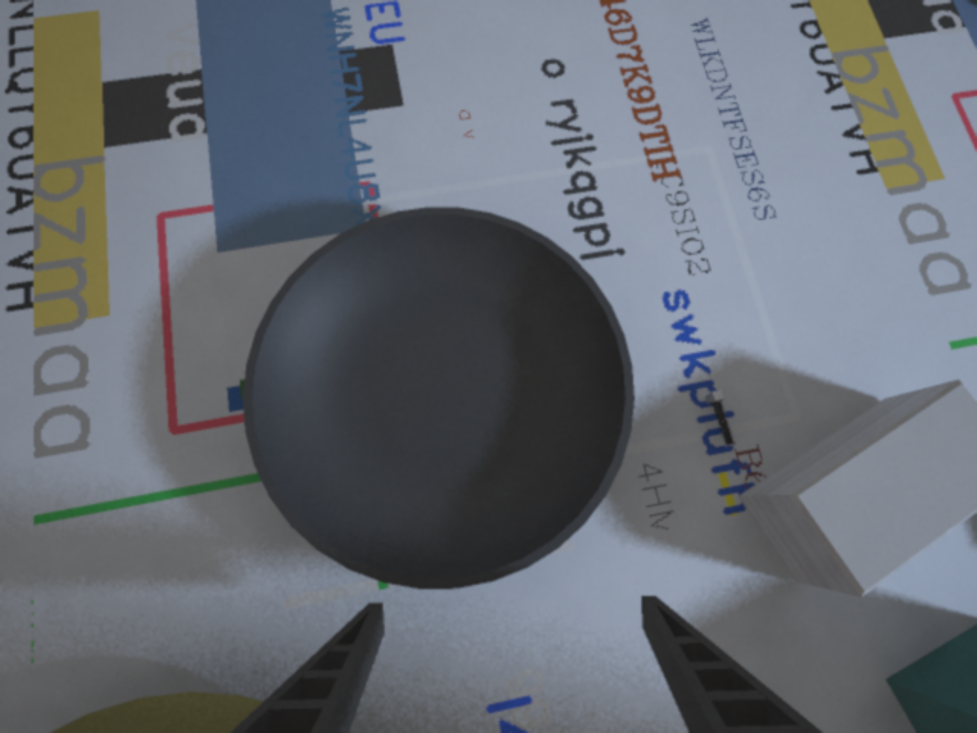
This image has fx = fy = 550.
<question>Left or right of the claw is pixel (14, 439)?</question>
<answer>Left</answer>
<question>What's the spacing between the jaw tips and the bolt at (721, 416) (centimetres)?</question>
<answer>Approximately 10.1 centimetres</answer>
<question>Compute the lateral displacement of the bowl at (438, 397) from the center of the fingertips. (Unit: centimetres)</question>
<answer>Left by 2.5 centimetres</answer>
<question>What's the sideways correction so the jaws line up with the block at (873, 490) (centimetres)?</question>
<answer>Right by 10.6 centimetres</answer>
<question>Along the approach axis only, how far from the fingertips to the bowl at (438, 397) (centimetres)?</question>
<answer>Approximately 4.5 centimetres</answer>
<question>L/R offset to pixel (684, 573) from the tips (centimetres)?</question>
<answer>Right by 5.9 centimetres</answer>
<question>fingers to pixel (748, 396) how far
(Unit: centimetres)</question>
<answer>Approximately 11.7 centimetres</answer>
<question>What is the projected distance from the fingertips to the block at (873, 490) along the approach direction (centimetres)?</question>
<answer>Approximately 1.3 centimetres</answer>
